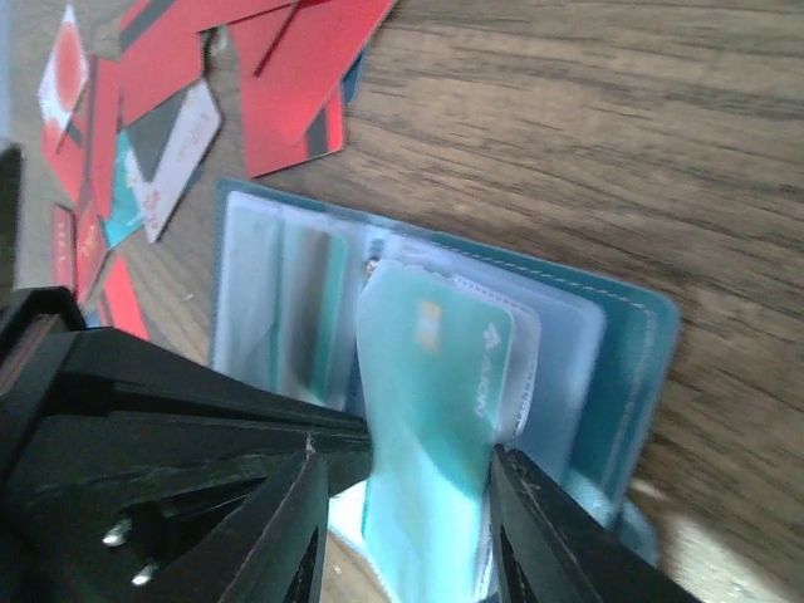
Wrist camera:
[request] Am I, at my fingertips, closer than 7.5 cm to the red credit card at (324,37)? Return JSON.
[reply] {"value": false}
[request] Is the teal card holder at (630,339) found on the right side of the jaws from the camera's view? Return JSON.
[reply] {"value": true}
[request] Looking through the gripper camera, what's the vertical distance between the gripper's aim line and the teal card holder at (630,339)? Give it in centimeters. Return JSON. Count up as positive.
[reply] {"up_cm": 2.4}
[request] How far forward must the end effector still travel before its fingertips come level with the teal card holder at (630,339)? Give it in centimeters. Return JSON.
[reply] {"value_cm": 1.3}
